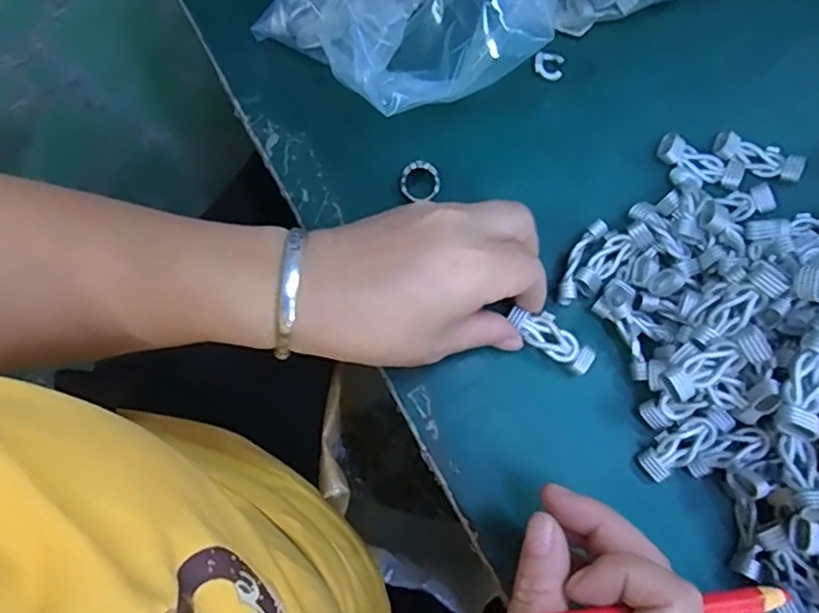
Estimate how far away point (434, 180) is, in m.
0.313
